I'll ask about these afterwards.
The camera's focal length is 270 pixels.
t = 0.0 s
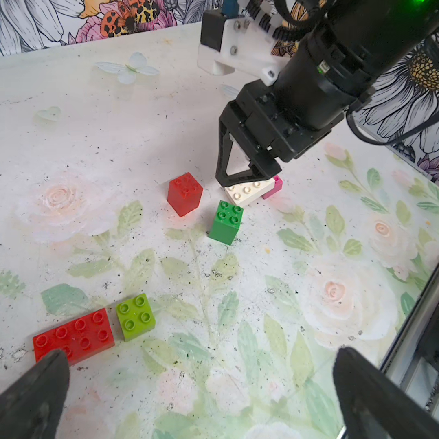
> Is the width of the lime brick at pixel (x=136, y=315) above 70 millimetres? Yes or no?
no
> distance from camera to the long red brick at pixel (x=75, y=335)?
~247 millimetres
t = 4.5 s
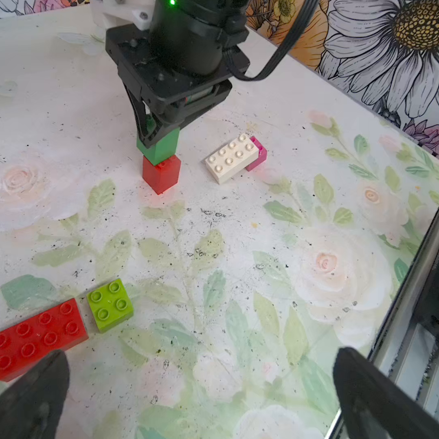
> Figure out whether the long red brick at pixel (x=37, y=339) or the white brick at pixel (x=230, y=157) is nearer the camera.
the long red brick
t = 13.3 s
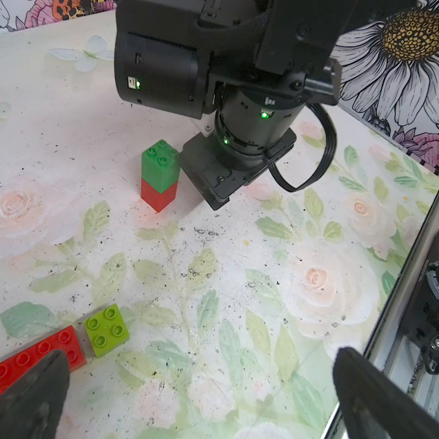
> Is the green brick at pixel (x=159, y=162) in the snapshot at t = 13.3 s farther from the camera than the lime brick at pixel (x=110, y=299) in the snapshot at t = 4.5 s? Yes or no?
yes
